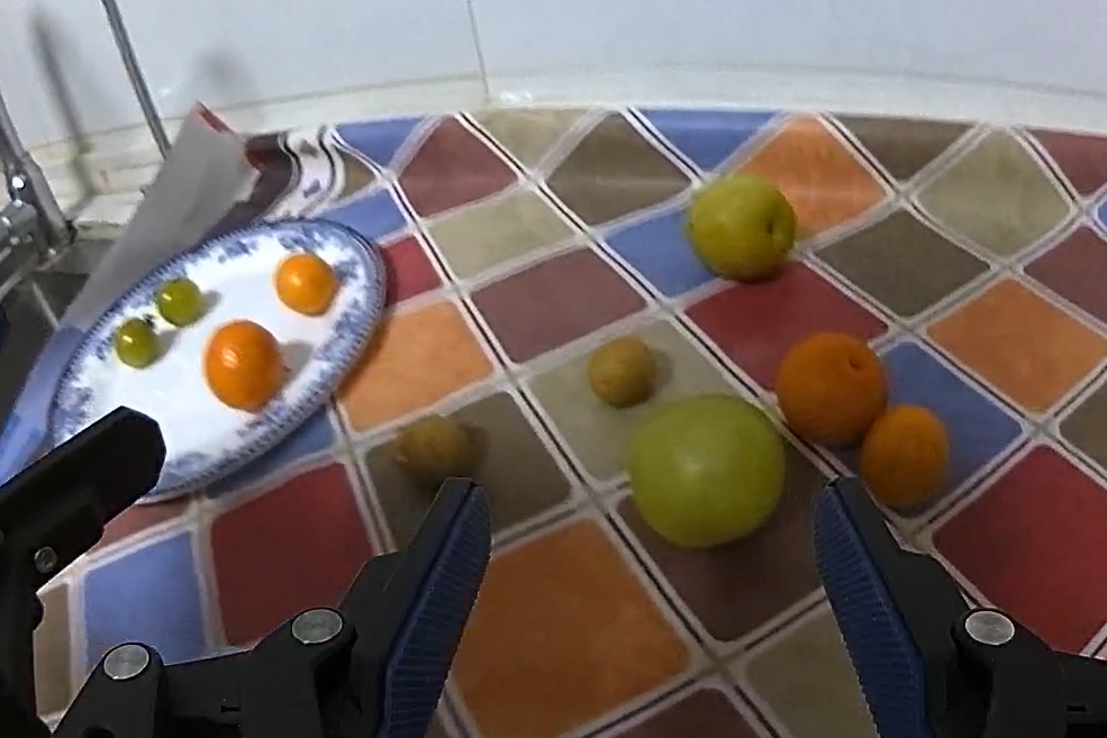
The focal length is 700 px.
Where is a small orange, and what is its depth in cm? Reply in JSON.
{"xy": [832, 381], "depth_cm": 22.9}
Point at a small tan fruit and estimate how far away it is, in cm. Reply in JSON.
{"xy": [619, 371], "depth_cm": 26.1}
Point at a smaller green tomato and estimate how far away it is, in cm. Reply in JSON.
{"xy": [133, 345], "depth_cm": 30.3}
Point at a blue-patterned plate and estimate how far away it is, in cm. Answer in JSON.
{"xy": [214, 436], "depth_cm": 26.3}
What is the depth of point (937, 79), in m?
0.357
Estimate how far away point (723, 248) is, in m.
0.307
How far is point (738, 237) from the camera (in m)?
0.302
